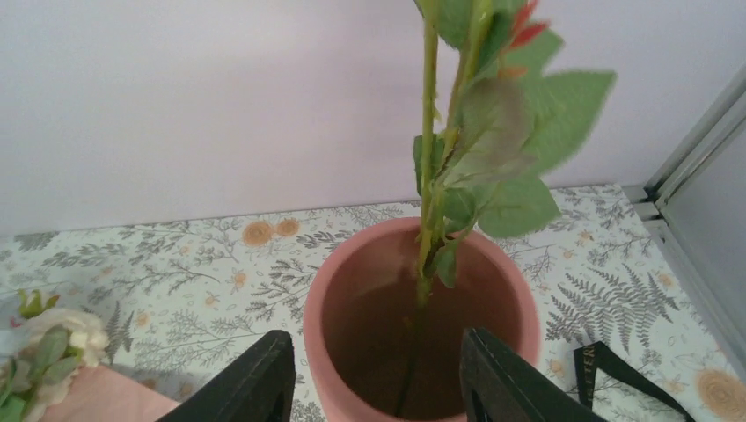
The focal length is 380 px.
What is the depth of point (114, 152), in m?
0.417
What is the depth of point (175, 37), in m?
0.320
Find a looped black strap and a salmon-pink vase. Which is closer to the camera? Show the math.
Looped black strap: pixel (596, 358), depth ≈ 37.9 cm
Salmon-pink vase: pixel (361, 294), depth ≈ 17.7 cm
Compare the depths: 17.7 < 37.9
Closer: salmon-pink vase
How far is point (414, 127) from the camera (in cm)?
42.1
